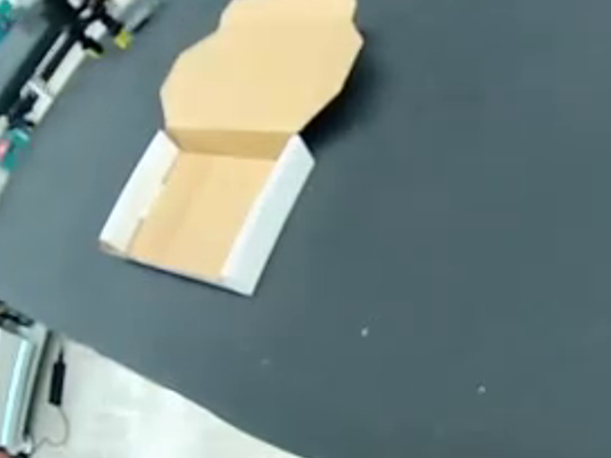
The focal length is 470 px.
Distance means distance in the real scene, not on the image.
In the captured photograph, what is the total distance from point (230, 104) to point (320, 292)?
0.23 metres

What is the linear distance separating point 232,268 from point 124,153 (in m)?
0.34

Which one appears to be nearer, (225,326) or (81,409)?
(225,326)

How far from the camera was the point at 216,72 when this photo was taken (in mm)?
510

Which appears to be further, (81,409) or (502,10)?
(81,409)

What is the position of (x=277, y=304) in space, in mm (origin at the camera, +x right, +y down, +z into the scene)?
(-25, 62, 396)

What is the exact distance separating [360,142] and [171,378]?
0.28m

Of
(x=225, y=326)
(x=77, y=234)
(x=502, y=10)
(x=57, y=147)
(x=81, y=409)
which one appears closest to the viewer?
(x=225, y=326)

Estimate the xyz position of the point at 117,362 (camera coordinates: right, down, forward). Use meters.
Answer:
(-0.205, 0.128, 0.458)

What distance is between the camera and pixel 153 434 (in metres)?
1.33

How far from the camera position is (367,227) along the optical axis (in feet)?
1.28

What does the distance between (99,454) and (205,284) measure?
4.415 feet

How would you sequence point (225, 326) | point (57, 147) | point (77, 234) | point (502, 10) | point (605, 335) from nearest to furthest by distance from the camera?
point (605, 335) → point (225, 326) → point (502, 10) → point (77, 234) → point (57, 147)

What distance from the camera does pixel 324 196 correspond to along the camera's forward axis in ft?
1.40

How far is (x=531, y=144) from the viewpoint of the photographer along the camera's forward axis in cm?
36.3

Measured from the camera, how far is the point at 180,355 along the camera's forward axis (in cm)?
42.1

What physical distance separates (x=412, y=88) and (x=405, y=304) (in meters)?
0.22

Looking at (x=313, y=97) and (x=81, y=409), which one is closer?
(x=313, y=97)

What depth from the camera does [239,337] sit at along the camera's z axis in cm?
39.9

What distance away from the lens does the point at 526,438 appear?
26.3cm

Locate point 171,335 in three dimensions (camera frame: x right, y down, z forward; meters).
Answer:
(-0.133, 0.096, 0.436)

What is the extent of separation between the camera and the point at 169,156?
0.54 metres

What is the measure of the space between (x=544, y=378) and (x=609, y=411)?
2.06 inches
